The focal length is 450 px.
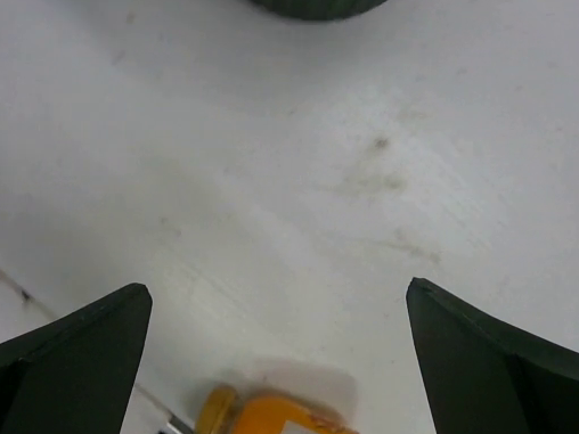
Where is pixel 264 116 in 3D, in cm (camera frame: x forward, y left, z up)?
(32.4, 1.7, 7.1)

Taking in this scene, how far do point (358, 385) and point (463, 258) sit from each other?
5.16 inches

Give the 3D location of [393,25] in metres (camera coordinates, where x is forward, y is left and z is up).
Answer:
(0.319, -0.073, 0.134)

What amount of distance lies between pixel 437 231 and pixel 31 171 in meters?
0.301

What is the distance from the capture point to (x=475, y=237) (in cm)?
34.3

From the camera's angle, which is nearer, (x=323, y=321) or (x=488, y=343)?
(x=488, y=343)

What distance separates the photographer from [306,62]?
32.0cm

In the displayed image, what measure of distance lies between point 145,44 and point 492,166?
0.870ft

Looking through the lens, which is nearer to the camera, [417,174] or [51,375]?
[51,375]

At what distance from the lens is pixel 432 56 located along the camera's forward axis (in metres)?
0.323

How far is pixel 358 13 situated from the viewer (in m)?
0.309

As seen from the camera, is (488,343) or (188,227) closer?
(488,343)

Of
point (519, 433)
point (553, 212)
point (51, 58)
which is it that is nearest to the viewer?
point (519, 433)

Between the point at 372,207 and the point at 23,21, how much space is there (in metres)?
0.275

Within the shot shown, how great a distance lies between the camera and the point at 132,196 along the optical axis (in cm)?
32.8

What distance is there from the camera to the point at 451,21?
0.320 meters

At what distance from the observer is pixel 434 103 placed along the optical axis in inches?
12.90

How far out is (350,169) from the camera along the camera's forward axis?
332 millimetres

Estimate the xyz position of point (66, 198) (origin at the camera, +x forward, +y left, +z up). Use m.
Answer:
(0.327, 0.161, 0.013)

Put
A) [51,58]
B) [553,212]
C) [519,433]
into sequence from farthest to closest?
[553,212] → [51,58] → [519,433]

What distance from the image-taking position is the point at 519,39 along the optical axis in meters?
0.324

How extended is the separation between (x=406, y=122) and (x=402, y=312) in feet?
0.476

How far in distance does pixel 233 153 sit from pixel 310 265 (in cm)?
10.1
